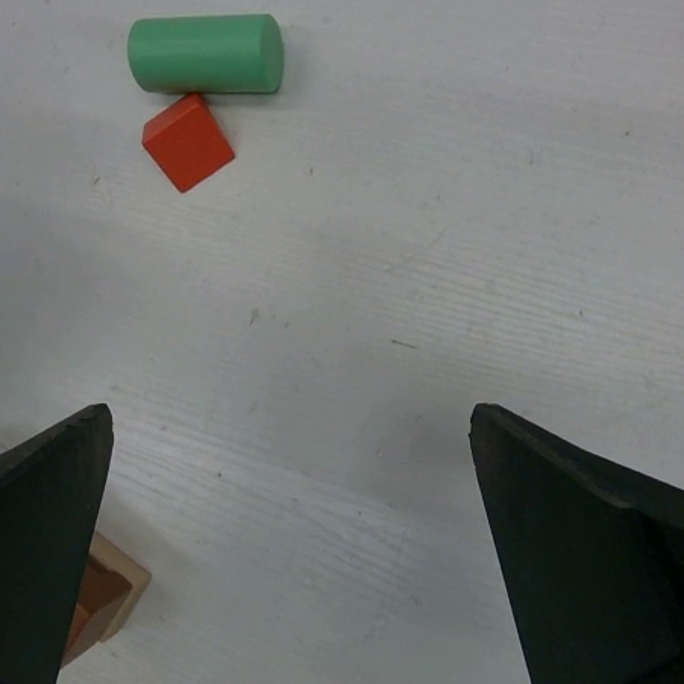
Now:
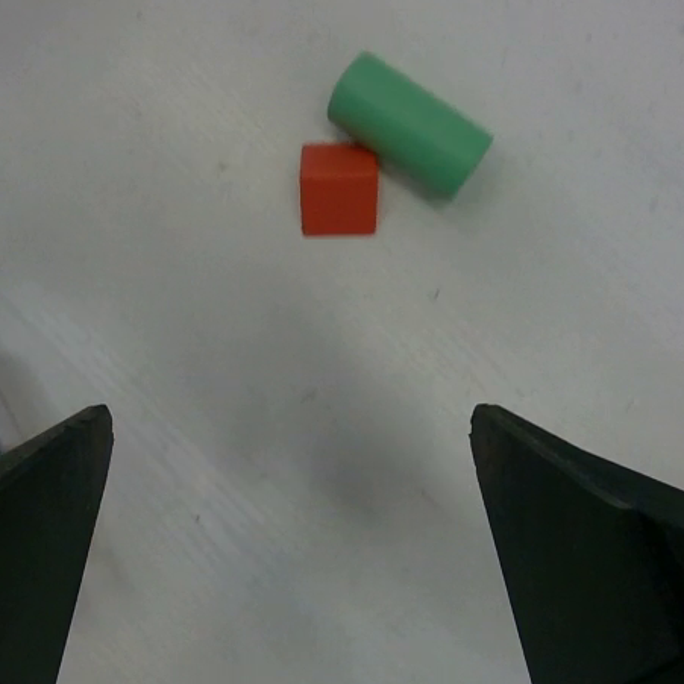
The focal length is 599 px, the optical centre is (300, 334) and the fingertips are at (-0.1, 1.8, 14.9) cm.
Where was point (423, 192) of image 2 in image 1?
[251, 99]
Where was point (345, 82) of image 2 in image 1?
[132, 52]
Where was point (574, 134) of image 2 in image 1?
out of view
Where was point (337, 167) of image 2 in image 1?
[168, 120]
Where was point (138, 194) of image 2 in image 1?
[46, 241]
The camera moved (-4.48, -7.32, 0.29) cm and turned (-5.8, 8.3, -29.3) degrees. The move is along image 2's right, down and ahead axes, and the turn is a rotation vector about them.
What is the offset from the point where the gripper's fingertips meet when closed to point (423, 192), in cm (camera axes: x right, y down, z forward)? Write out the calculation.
Same point in image 1: (251, 99)
Lens distortion: small
Without the rotation = (251, 99) rotated by (5.8, -8.3, 29.3) degrees = (307, 10)
Shift in y = 10 - 192 = -182 px
Pixels from centre = 10 - 334 = -324 px
Depth = (focal length · move down - pixels from centre · move ahead) / shift = (599 · (-7.32) - (-324) · 0.29) / (-182) = (-4384.68 - (-93.96)) / (-182) = -4290.72 / (-182) = 23.6 cm
Right of the camera = (x - centre x) · depth / focal length = (423 - 300) · 23.6 / 599 = 4.8 cm
Down from the camera = (y - centre y) · depth / focal length = (192 - 334) · 23.6 / 599 = -5.6 cm
From the fingertips = (right, down, depth) - fingertips = (4.8, -5.6, 23.6) - (-0.1, 1.8, 14.9) = (4.9, -7.4, 8.7) cm
Between the fingers? no
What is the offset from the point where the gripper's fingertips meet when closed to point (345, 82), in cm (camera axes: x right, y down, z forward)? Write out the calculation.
Same point in image 1: (132, 52)
Lens distortion: small
Without the rotation = (132, 52) rotated by (5.8, -8.3, 29.3) degrees = (220, -110)
Shift in y = -110 - 82 = -192 px
Pixels from centre = -110 - 334 = -444 px
Depth = (focal length · move down - pixels from centre · move ahead) / shift = (599 · (-7.32) - (-444) · 0.29) / (-192) = (-4384.68 - (-128.76)) / (-192) = -4255.92 / (-192) = 22.2 cm
Right of the camera = (x - centre x) · depth / focal length = (345 - 300) · 22.2 / 599 = 1.7 cm
Down from the camera = (y - centre y) · depth / focal length = (82 - 334) · 22.2 / 599 = -9.3 cm
From the fingertips = (right, down, depth) - fingertips = (1.7, -9.3, 22.2) - (-0.1, 1.8, 14.9) = (1.8, -11.1, 7.3) cm
Between the fingers? no
